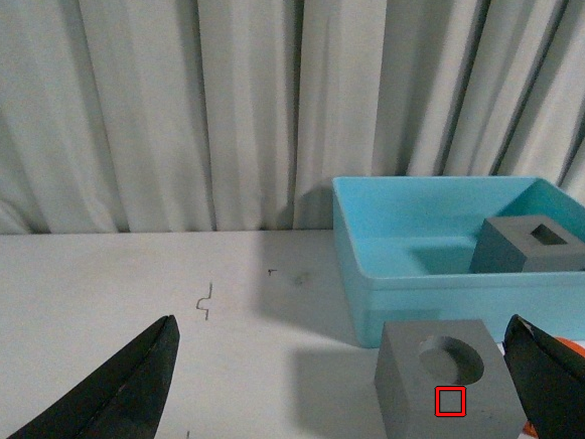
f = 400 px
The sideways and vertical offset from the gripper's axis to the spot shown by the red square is 0.099 m to the right and 0.172 m down.
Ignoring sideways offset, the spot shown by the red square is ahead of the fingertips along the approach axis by 0.107 m.
